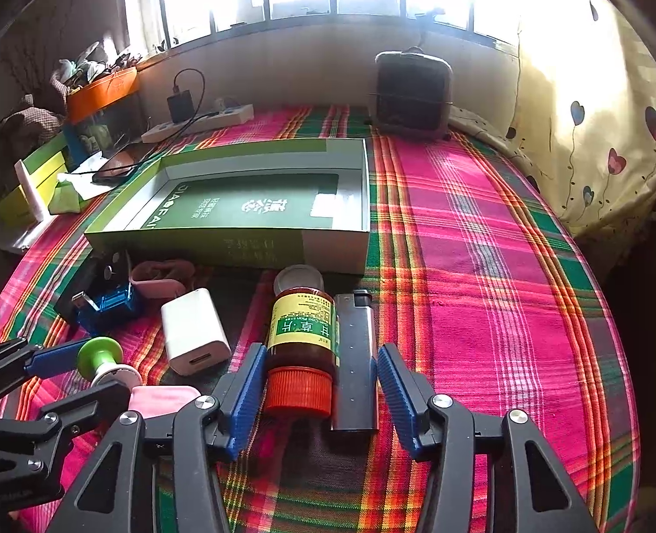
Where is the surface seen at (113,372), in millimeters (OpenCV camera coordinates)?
(-119, 57, 105)

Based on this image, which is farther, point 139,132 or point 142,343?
point 139,132

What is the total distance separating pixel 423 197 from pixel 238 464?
0.819 feet

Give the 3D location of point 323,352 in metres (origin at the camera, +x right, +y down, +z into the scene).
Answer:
(-0.002, 0.036, 0.110)

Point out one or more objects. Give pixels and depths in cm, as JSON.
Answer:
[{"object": "green box", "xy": [252, 247], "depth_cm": 16.2}, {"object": "plaid cloth", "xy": [474, 234], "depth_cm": 19.9}]

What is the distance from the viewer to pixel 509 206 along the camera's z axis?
0.236m

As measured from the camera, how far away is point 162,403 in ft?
0.302

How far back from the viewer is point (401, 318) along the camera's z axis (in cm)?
14.8

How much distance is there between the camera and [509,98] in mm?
369

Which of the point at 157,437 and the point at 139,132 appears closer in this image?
the point at 157,437

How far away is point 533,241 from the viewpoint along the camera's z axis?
0.196 m

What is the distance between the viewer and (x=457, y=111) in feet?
1.411

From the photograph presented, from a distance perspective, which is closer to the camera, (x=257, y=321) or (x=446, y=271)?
(x=257, y=321)

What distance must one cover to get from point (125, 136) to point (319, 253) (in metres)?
0.730

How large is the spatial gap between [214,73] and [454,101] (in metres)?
0.541

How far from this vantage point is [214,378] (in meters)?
0.125

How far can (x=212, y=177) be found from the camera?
0.278 metres

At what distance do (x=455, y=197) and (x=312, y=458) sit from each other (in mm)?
250
